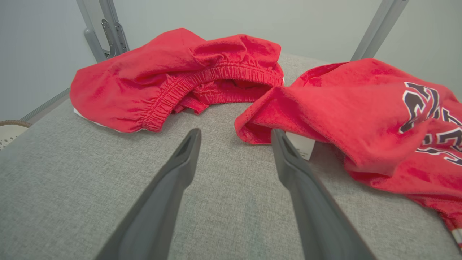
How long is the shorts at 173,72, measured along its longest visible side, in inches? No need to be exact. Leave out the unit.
10
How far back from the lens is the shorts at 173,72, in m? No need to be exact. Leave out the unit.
0.19
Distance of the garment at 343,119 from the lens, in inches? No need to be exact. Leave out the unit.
5
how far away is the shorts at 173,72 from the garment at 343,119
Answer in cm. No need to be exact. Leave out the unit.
16
